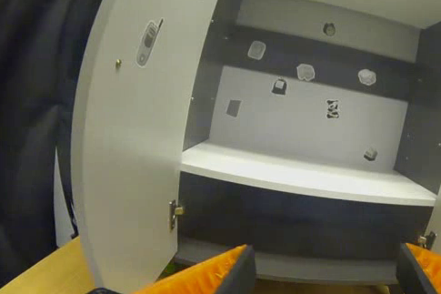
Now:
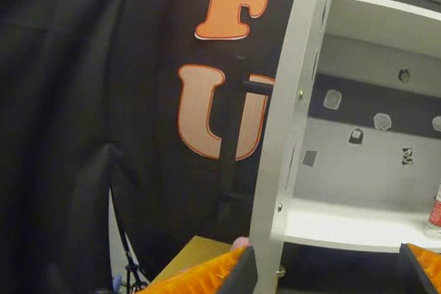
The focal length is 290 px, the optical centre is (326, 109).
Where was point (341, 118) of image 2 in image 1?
[265, 69]
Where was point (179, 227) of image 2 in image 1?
hidden
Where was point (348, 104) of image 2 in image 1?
[273, 55]
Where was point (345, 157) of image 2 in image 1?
[270, 108]
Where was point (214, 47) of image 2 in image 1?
hidden
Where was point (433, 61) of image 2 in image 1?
[360, 17]
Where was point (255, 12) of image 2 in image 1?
out of view
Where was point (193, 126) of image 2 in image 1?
hidden
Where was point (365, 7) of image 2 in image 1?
out of view
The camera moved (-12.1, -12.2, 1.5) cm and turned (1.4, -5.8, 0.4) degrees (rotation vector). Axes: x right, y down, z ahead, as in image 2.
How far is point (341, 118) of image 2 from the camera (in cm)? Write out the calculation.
Match in image 1: (265, 69)
Lens distortion: too large to triangulate
Estimated depth ≈ 72.5 cm
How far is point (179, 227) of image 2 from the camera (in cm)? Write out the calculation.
Match in image 1: hidden, so can't triangulate
Estimated depth ≈ 80.0 cm
